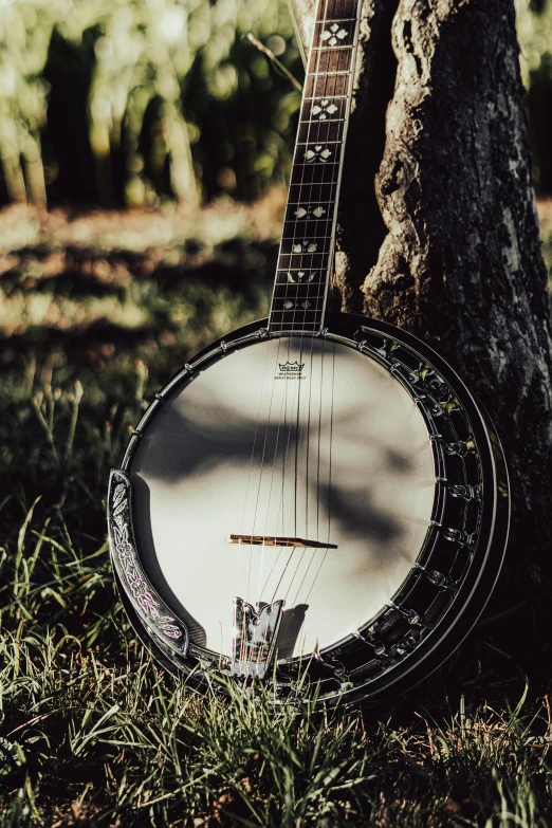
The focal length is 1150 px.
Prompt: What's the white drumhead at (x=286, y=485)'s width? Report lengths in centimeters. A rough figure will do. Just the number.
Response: 27

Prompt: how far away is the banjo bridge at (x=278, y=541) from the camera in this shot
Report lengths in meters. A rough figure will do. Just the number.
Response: 0.94

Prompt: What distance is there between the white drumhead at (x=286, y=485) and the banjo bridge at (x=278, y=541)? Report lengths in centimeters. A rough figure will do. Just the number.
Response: 5

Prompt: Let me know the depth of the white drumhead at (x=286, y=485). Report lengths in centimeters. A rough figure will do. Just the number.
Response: 97

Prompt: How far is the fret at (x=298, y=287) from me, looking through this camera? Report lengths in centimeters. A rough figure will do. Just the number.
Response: 102

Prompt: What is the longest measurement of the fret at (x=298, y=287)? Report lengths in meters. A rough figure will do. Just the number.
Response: 0.04

